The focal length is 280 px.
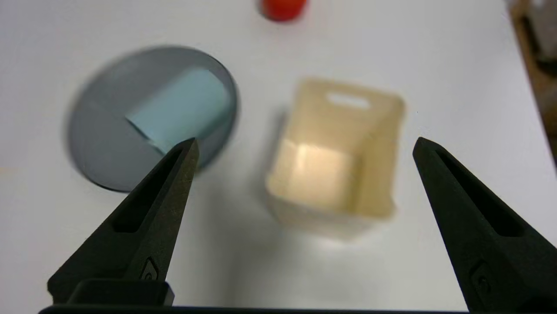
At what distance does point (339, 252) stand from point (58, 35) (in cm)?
51.2

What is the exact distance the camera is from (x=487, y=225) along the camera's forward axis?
8.1cm

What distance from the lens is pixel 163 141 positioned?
0.33m

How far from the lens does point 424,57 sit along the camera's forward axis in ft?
1.44

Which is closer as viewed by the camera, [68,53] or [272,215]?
[272,215]

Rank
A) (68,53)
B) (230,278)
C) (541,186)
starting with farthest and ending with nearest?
(68,53) → (541,186) → (230,278)

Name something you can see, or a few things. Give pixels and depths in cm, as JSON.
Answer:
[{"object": "plate", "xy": [99, 148], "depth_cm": 34.8}]

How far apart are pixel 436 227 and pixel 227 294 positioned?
240mm

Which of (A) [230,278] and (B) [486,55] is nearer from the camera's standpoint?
(A) [230,278]

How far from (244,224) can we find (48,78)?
1.124ft

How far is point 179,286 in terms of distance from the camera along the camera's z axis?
0.28 meters

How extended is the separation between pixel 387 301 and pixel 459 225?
236 millimetres

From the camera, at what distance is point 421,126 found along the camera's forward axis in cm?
38.2

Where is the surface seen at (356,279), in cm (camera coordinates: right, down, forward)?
(7.9, 12.5, 29.7)

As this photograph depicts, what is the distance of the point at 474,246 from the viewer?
0.08 m

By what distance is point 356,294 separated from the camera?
29.0 centimetres

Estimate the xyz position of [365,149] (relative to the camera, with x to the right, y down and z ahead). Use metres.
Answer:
(0.100, -0.013, 0.333)

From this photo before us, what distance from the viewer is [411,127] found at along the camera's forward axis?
381mm
